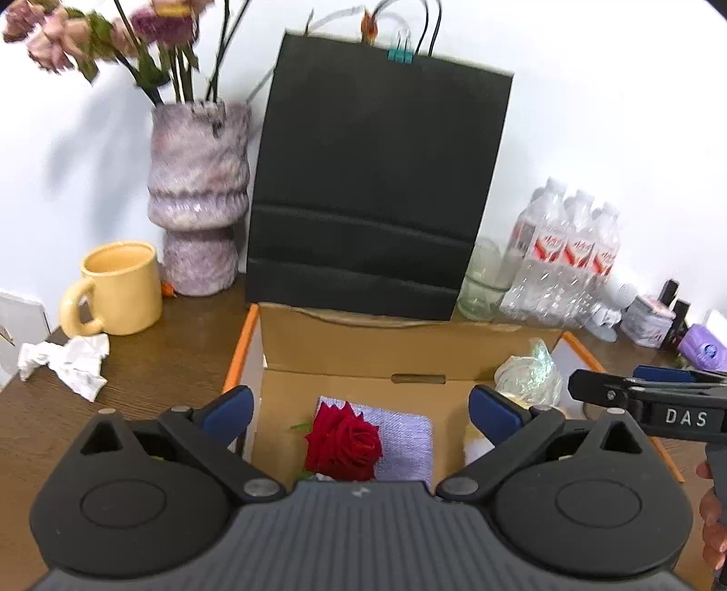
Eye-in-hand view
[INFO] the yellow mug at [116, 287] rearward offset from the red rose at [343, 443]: 82 mm
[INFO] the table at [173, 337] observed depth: 328 mm
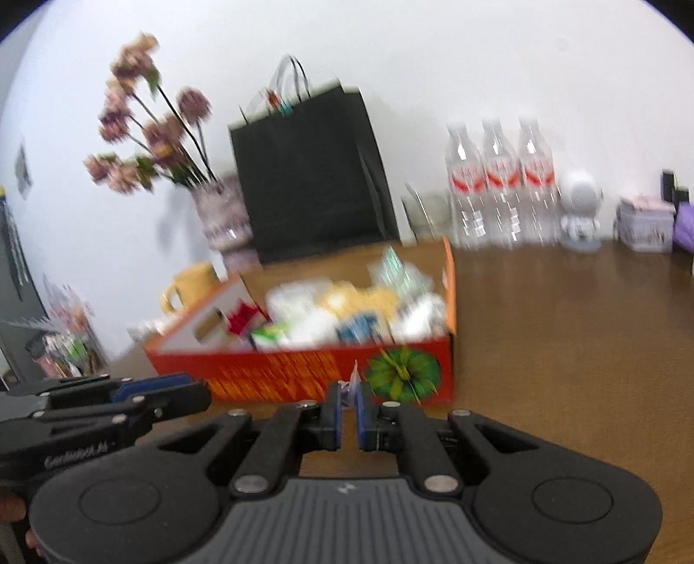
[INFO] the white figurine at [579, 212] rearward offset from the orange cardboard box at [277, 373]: 150 mm
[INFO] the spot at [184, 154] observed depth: 501 mm
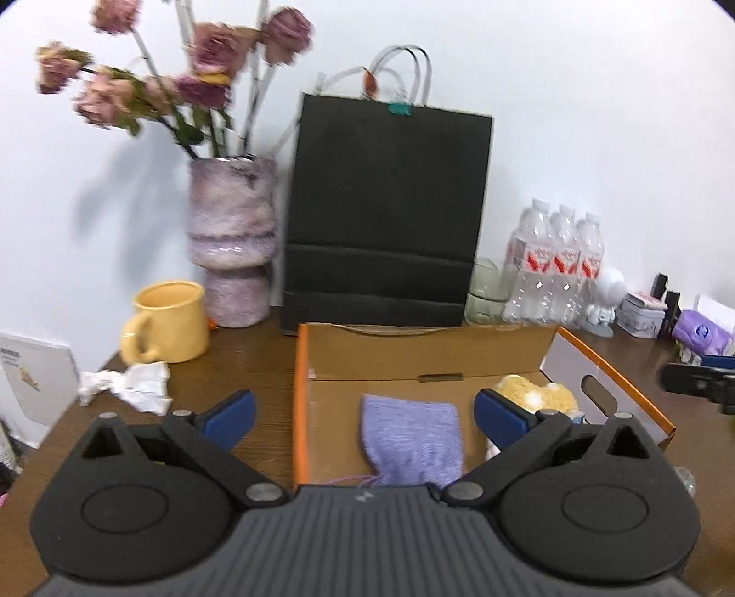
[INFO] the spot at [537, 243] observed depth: 515 mm
